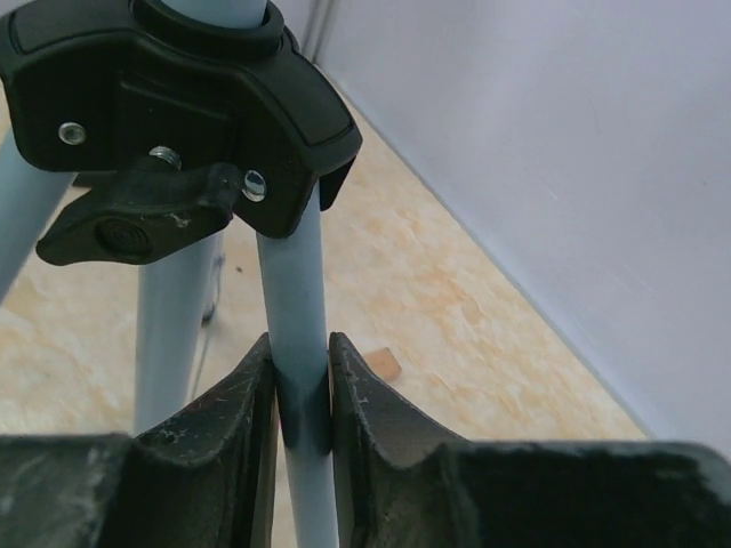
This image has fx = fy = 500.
What would you say the width of the small black lever is (cm)?
Answer: I'd put it at 2.1 cm.
Need the small black lever's length. Answer in cm.
Answer: Best guess, 5.1 cm.
From this vantage point, how far off is the tripod leg @ (x=22, y=193) (cm)?
Answer: I'd say 11.6 cm.
Distance of the tripod leg @ (x=22, y=193) relative to the small black lever @ (x=150, y=210) (cm)?
Answer: Roughly 3.8 cm in a straight line.
